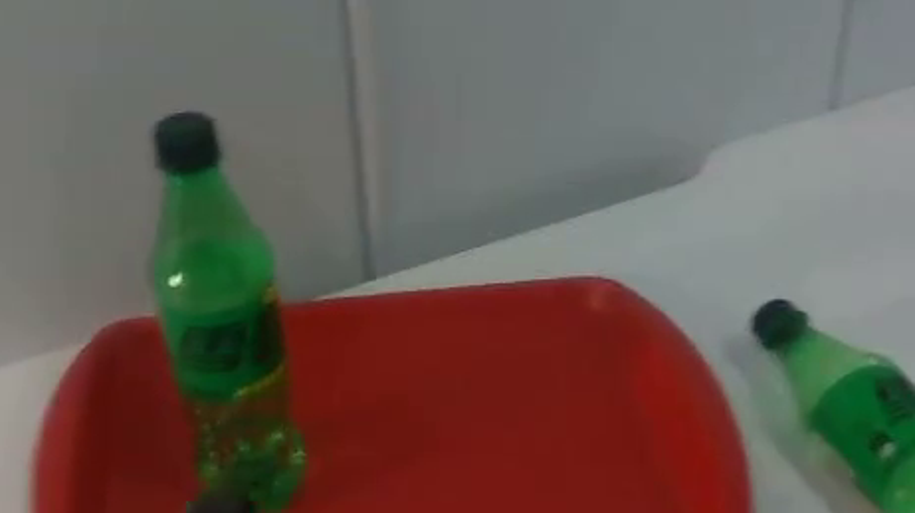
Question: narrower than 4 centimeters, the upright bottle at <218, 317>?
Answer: No.

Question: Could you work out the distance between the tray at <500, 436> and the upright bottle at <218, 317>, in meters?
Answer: Somewhere around 0.211 meters.

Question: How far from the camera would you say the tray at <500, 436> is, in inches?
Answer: The camera is 27.5 inches from the tray at <500, 436>.

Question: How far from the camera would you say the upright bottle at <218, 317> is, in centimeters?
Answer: I'd estimate 57.5 centimeters.

